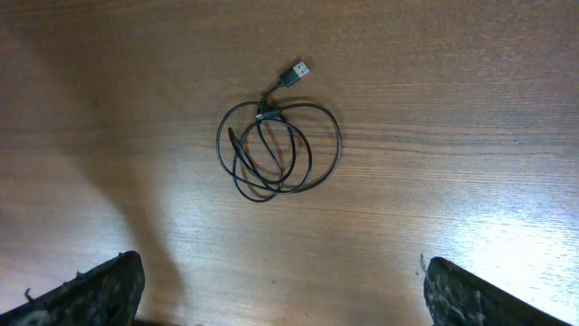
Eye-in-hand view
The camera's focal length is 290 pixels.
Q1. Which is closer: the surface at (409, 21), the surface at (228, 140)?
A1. the surface at (409, 21)

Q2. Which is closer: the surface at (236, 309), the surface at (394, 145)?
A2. the surface at (394, 145)

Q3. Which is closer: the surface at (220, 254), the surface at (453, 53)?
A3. the surface at (453, 53)

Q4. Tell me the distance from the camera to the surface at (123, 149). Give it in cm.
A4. ~40 cm

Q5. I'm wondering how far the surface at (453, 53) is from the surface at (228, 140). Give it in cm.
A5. ~25 cm

